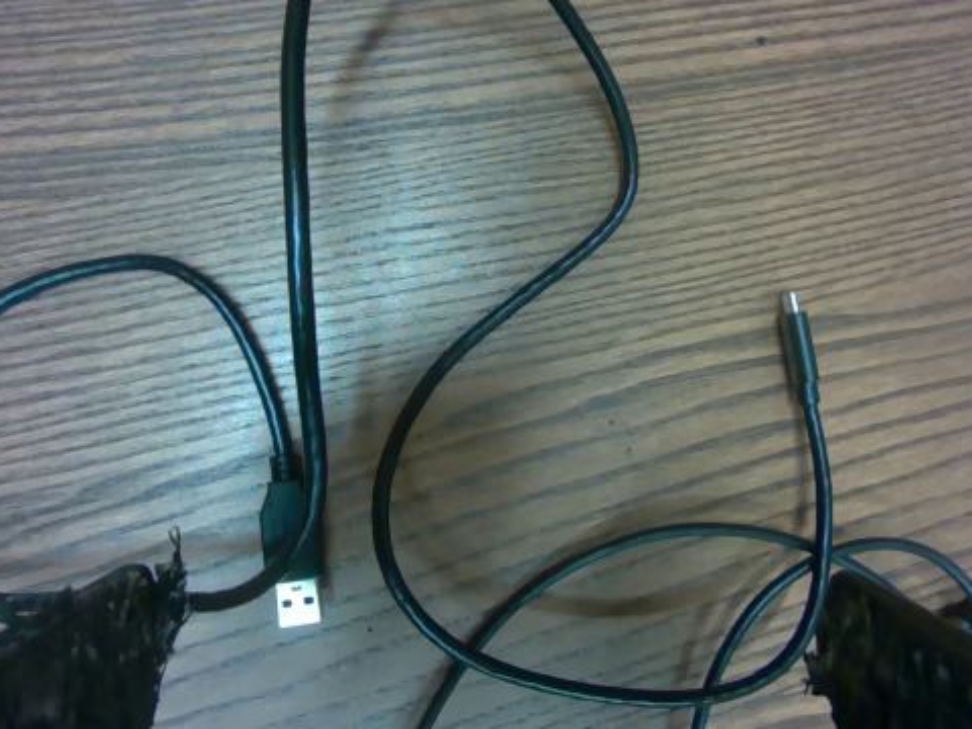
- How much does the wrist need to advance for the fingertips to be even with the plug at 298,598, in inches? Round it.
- Roughly 3 in.
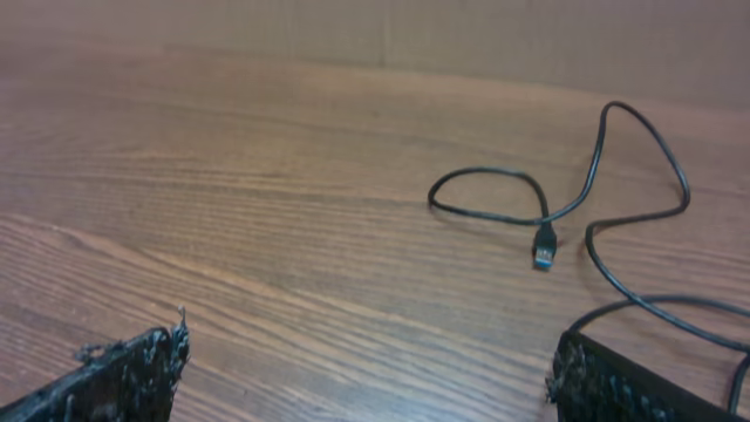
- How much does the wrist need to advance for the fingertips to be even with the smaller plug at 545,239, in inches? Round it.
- Roughly 8 in.
